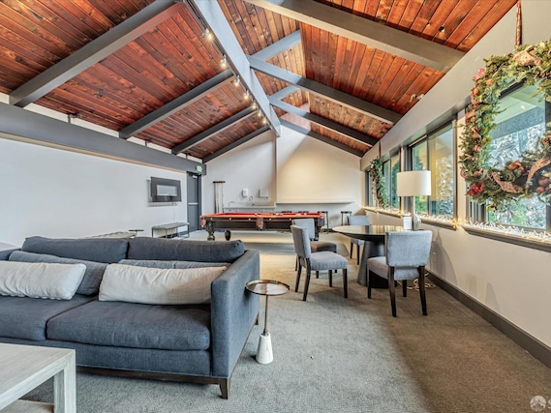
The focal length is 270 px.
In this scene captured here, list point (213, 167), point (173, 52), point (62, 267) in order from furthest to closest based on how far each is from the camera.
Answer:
point (213, 167), point (173, 52), point (62, 267)

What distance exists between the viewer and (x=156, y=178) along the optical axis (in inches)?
288

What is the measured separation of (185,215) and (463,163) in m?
8.37

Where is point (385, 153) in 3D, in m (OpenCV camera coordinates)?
(2.57, -1.24, 6.08)

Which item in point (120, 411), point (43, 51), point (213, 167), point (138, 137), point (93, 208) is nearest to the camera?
point (120, 411)

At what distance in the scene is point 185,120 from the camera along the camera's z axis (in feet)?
22.7

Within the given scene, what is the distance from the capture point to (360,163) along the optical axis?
9094mm

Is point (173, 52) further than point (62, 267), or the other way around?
point (173, 52)

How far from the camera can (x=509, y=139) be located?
231 centimetres

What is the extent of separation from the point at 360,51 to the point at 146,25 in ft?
9.19

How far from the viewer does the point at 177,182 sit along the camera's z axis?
8.58 meters

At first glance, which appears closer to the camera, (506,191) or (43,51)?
(506,191)

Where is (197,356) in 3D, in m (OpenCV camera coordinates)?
(-0.46, 0.87, 1.57)

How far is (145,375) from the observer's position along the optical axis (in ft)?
5.33

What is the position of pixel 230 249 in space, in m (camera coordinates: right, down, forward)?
(-0.37, 0.36, 2.24)

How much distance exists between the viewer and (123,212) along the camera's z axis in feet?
20.3

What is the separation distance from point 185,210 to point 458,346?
8549 millimetres

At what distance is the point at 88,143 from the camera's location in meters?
5.05

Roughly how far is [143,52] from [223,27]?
4.39 ft

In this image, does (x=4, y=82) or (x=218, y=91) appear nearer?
(x=4, y=82)

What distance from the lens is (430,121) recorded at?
138 inches

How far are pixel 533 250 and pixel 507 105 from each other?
4.49ft

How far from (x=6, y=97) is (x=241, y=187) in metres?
6.60
